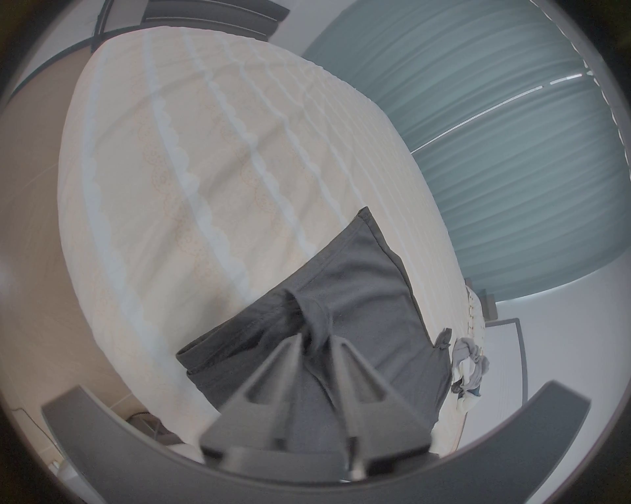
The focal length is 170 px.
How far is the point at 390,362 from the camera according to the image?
207 mm

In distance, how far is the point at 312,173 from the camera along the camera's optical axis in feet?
0.697

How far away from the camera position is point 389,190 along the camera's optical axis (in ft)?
1.270

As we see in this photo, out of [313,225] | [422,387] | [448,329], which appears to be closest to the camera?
[313,225]

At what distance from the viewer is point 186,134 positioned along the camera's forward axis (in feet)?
0.377

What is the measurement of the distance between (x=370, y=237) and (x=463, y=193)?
146.2cm

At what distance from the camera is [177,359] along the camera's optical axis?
8.2 centimetres

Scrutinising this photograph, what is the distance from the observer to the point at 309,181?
0.205 m

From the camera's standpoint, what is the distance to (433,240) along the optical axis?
591 mm

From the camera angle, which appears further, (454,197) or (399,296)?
(454,197)

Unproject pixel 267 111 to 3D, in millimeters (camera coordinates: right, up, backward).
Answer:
(-67, 199, -191)

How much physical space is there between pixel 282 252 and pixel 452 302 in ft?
2.556

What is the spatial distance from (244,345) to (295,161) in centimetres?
20.5

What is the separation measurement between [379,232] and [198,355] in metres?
0.274

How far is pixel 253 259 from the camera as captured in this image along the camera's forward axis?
0.136 meters

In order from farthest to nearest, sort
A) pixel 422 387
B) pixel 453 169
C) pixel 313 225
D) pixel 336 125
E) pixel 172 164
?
1. pixel 453 169
2. pixel 336 125
3. pixel 422 387
4. pixel 313 225
5. pixel 172 164

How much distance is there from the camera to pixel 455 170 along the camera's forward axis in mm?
1033

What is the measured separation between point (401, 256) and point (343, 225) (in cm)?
17.5

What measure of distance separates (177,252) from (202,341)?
0.064 metres

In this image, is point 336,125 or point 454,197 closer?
point 336,125

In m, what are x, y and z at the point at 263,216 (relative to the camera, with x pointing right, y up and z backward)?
(-0.048, 0.033, -0.152)

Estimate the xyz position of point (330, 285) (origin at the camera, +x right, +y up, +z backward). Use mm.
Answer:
(16, -35, -175)

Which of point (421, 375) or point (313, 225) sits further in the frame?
point (421, 375)
